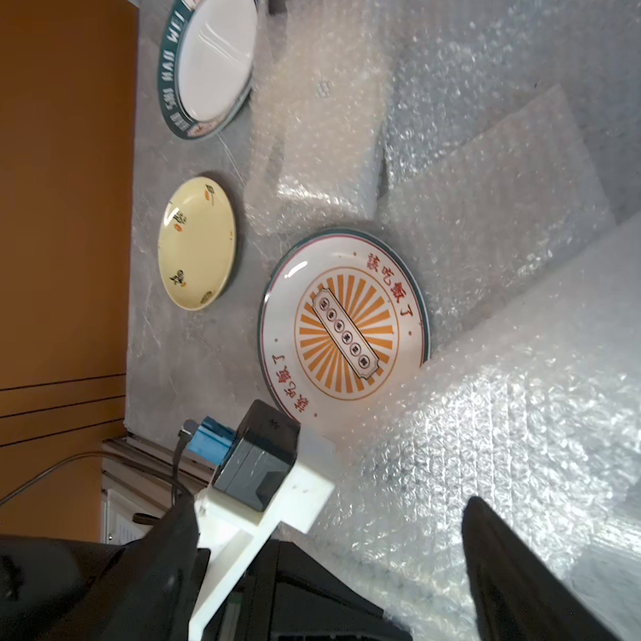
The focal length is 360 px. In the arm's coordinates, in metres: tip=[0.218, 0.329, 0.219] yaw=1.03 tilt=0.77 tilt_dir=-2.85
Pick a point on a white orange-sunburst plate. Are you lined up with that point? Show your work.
White orange-sunburst plate: pixel (344, 328)
Where the gripper would land if lowered vertically: (497, 396)
Error right in the picture ≈ -0.134 m
Error up in the picture ≈ 0.044 m
Picture right, in the arm's axes = (cos(yaw), sin(yaw)) = (cos(1.03), sin(1.03)) = (0.515, 0.857)
Picture up, in the arm's axes = (-sin(yaw), cos(yaw)) = (-0.857, 0.515)
Move = error right × picture right + error up × picture up = -0.134 × (0.515, 0.857) + 0.044 × (-0.857, 0.515) = (-0.107, -0.092) m
Goal = tip + move = (0.218, 0.329) + (-0.107, -0.092) = (0.111, 0.237) m
Length of the move = √((-0.107)² + (-0.092)²) = 0.141 m
Lined up (within 0.02 m)? 0.141 ≥ 0.02, so no
